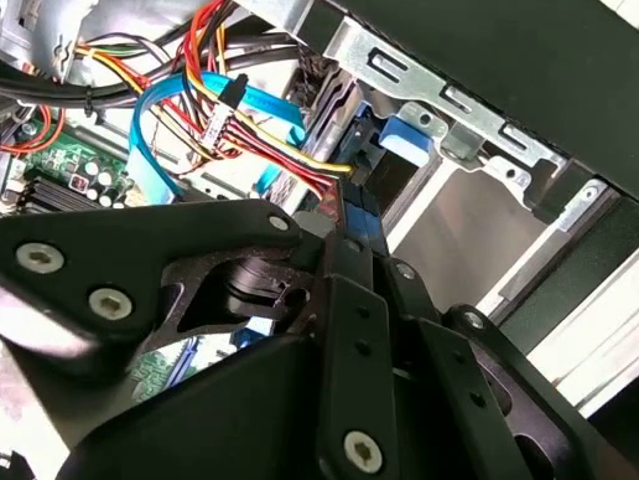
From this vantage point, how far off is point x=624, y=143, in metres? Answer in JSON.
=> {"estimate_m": 0.145}
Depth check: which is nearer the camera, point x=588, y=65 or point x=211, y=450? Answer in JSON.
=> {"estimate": "point x=211, y=450"}
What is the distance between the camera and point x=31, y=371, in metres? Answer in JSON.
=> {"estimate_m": 0.066}
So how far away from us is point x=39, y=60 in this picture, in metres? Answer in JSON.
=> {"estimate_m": 0.241}
